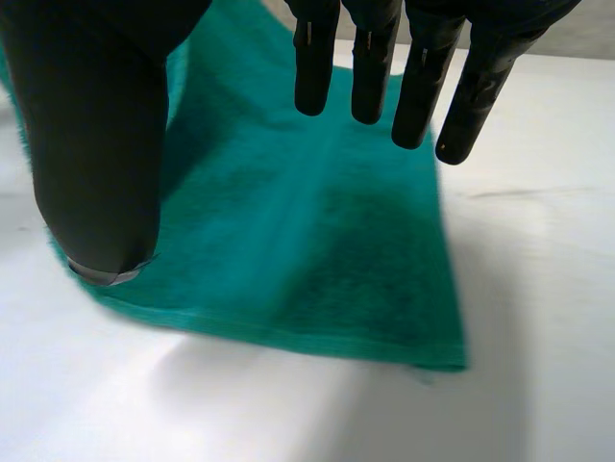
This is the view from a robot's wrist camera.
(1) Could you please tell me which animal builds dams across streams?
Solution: Beavers build dams across streams.
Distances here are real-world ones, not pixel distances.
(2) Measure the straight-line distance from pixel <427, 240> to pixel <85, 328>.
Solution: ~6.5 inches
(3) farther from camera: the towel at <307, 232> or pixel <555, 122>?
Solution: Pixel <555, 122>
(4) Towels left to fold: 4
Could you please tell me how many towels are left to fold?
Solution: 4 towels
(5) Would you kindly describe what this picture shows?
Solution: A black robotic hand hovers over a green cloth spread on a white surface.
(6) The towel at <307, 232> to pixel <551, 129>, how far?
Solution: ~9.5 inches
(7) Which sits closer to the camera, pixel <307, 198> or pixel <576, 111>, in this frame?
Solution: Pixel <307, 198>
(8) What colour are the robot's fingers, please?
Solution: Black
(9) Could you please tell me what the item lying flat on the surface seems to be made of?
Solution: Soft fabric
